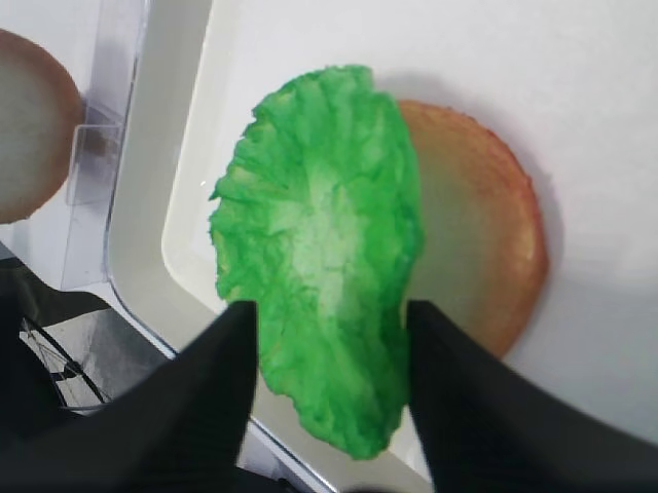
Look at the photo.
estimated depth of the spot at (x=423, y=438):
9.4 cm.
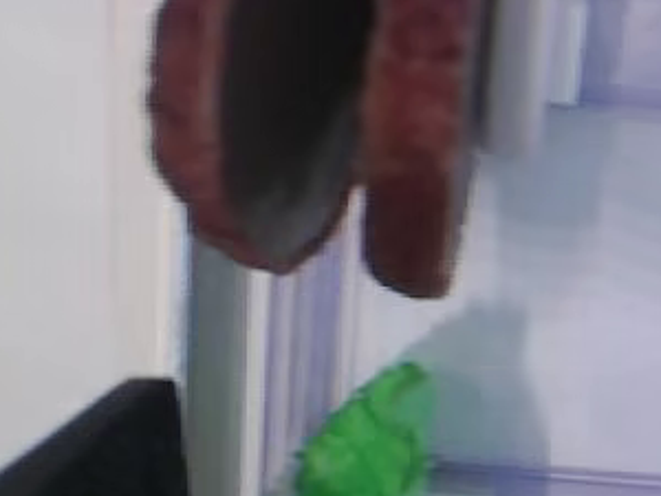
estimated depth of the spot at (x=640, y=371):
25.5 cm.
